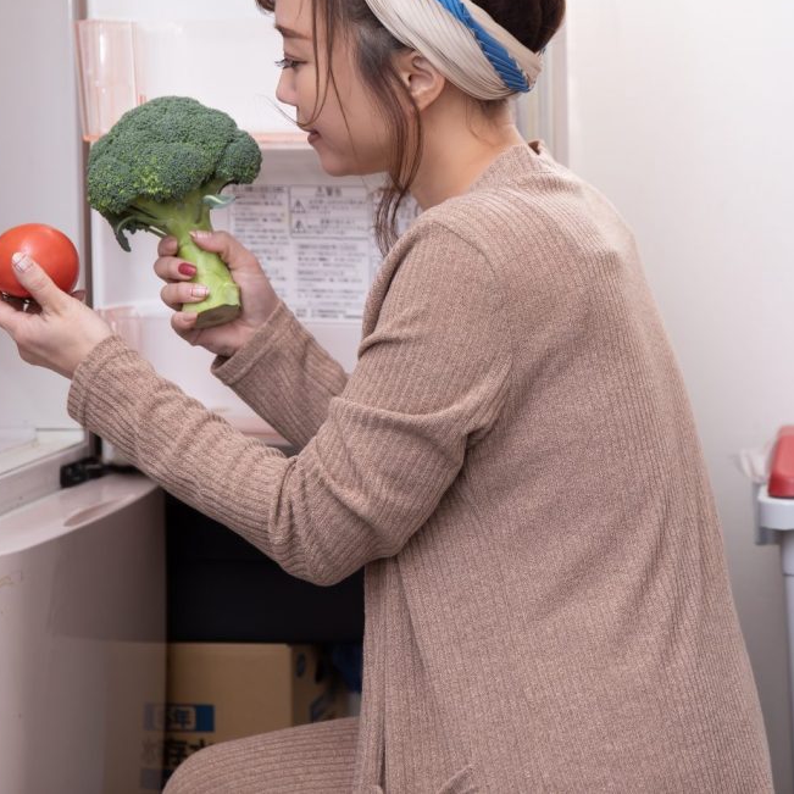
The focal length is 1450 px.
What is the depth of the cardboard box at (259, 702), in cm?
173.2
